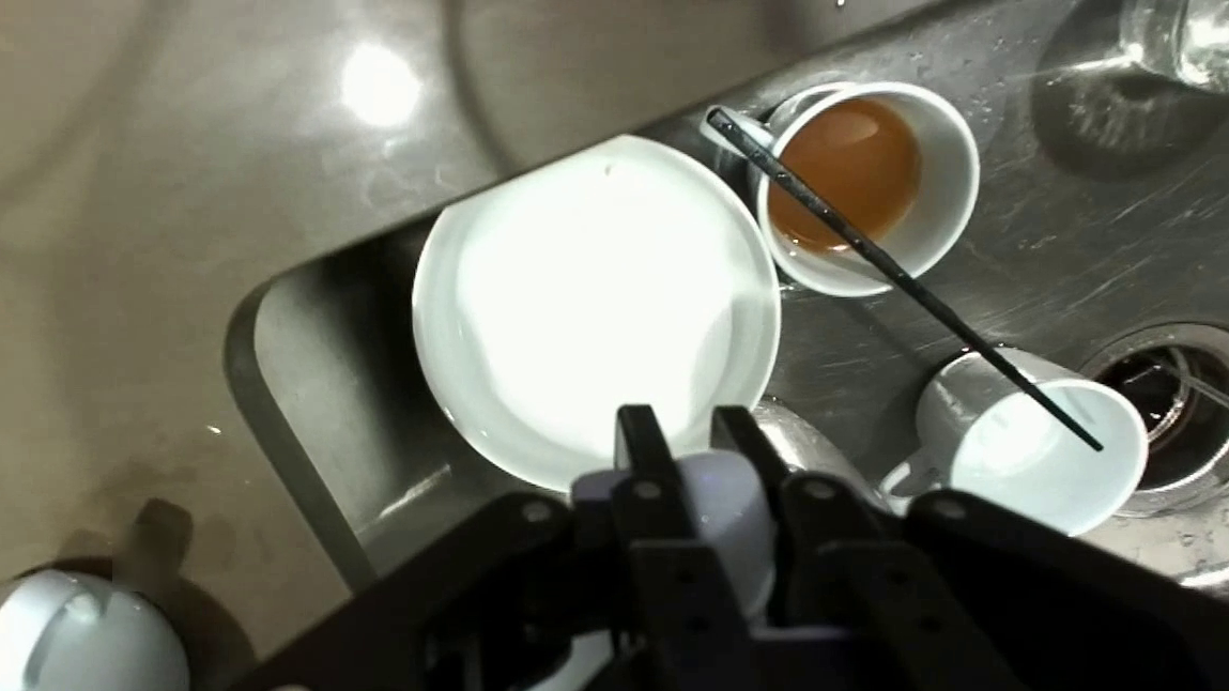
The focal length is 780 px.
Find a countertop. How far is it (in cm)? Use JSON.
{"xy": [127, 267], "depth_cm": 23.0}
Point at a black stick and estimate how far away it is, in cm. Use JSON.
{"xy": [913, 288], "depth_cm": 33.1}
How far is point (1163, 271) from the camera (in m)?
0.400
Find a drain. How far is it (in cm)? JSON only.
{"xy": [1191, 448], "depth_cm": 43.8}
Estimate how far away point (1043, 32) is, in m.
0.355
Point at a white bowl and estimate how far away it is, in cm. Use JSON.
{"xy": [597, 297], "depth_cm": 38.6}
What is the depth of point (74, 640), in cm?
23.9
